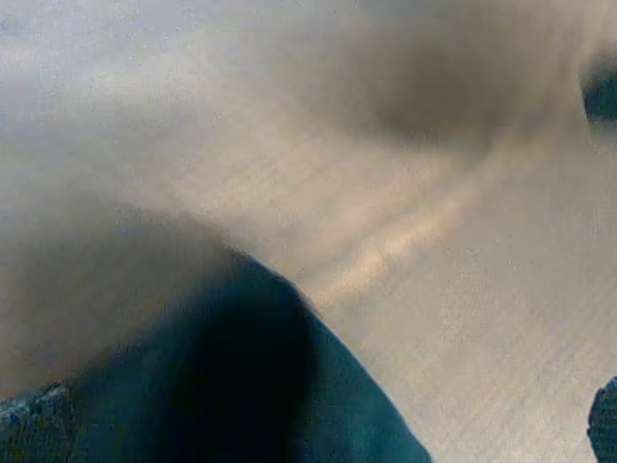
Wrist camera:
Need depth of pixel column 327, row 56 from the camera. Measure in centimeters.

34.4 cm.

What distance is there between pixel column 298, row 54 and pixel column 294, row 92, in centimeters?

3.0 cm.

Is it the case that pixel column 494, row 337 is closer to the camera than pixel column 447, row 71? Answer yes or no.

Yes.

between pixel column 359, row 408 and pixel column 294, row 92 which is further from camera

Pixel column 294, row 92.

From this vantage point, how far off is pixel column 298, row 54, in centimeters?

34.0 cm.

